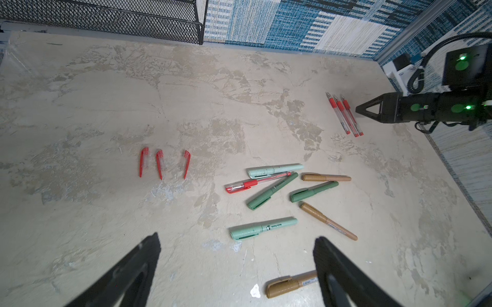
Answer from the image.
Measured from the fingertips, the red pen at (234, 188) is 23.7 centimeters away.
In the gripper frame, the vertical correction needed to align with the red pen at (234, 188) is 12.4 centimeters down.
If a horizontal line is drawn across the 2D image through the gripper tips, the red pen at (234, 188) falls above it.
